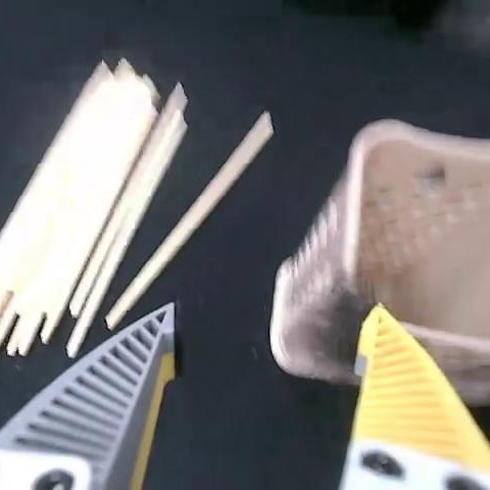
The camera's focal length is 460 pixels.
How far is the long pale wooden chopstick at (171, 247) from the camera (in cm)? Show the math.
Real size ~ 19.3 cm
Opposite edges: (109, 327), (270, 120)
Size in the image = sqrt((270 - 109)**2 + (327 - 120)**2) = 262 px
Distance = focal length * real size / size in the image = 460 * 19.3 / 262 = 33.9 cm
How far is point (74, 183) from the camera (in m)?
0.326
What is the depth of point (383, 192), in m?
0.191
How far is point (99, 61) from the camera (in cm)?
37.0
